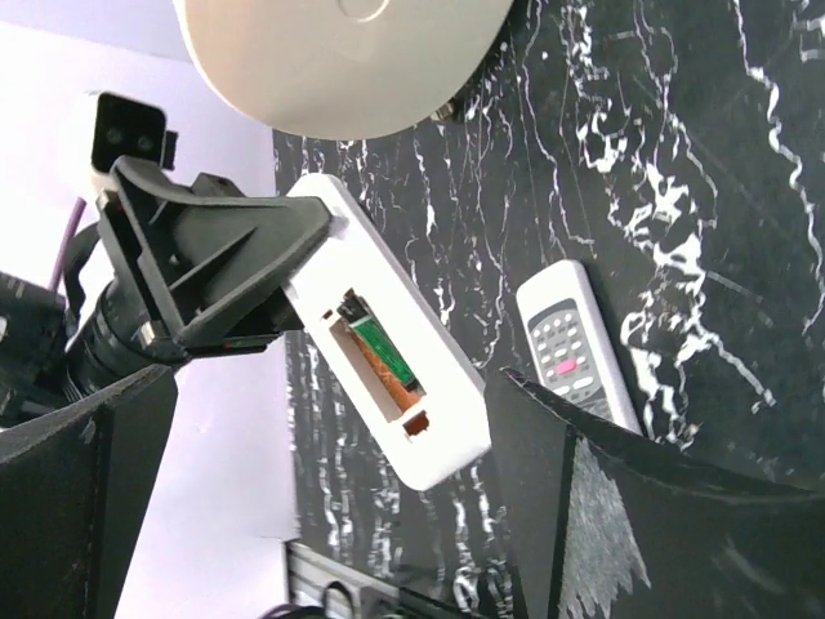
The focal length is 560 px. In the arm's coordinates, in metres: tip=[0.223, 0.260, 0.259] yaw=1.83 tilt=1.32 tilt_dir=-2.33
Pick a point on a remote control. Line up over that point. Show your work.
Remote control: at (554, 297)
Spot straight below the gripper: (804, 370)
Offset right in the image: about -0.131 m
Offset up in the image: about 0.048 m
Image right, in the arm's axes = (cos(yaw), sin(yaw)) = (cos(1.83), sin(1.83)) = (-0.256, 0.967)
Image up, in the arm's axes = (-sin(yaw), cos(yaw)) = (-0.967, -0.256)
Move = offset right * image right + offset up * image up = -0.131 * (-0.256, 0.967) + 0.048 * (-0.967, -0.256) = (-0.013, -0.139) m
New position = tip + move = (0.223, 0.260) + (-0.013, -0.139) = (0.210, 0.121) m
Length of the move = sqrt((-0.013)^2 + (-0.139)^2) = 0.140 m
Already lined up (within 0.02 m)? 0.140 >= 0.02, so no
